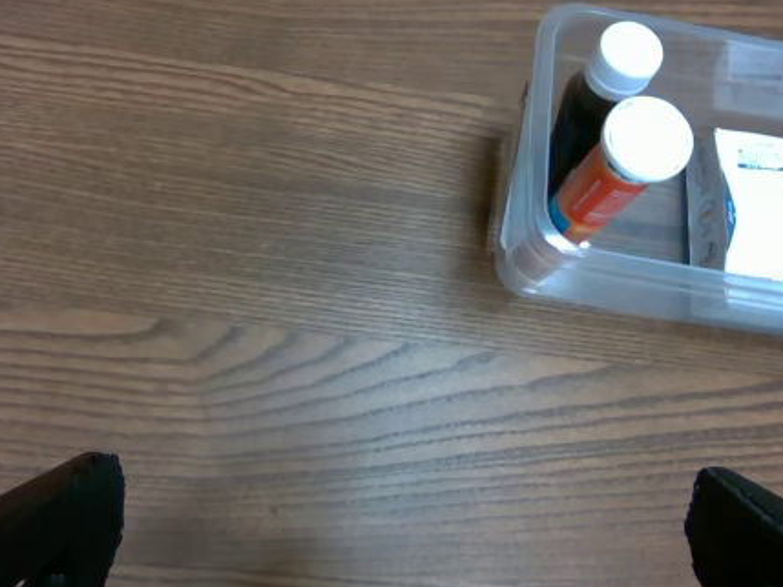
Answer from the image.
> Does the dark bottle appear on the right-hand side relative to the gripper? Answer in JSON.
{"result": true}
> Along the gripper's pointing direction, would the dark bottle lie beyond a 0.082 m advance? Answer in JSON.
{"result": true}
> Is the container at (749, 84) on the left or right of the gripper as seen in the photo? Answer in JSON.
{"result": "right"}
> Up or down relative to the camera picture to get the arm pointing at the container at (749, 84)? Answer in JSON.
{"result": "up"}
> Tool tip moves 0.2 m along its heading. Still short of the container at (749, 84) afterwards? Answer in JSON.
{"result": true}
